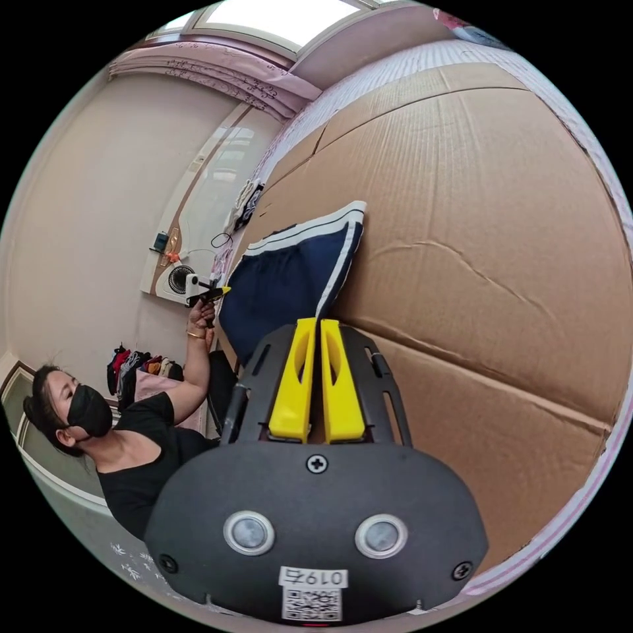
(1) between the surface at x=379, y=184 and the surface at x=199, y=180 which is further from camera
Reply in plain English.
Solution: For the surface at x=379, y=184 versus the surface at x=199, y=180, the deeper object is the surface at x=199, y=180.
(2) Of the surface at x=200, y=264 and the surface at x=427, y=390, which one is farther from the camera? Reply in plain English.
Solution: Comparing the surface at x=200, y=264 and the surface at x=427, y=390, the more distant object is the surface at x=200, y=264.
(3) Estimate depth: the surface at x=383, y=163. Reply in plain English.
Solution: The camera sees the surface at x=383, y=163 at a depth of 361 millimetres.
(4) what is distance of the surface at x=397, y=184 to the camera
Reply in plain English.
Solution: The surface at x=397, y=184 is at a depth of 317 millimetres.
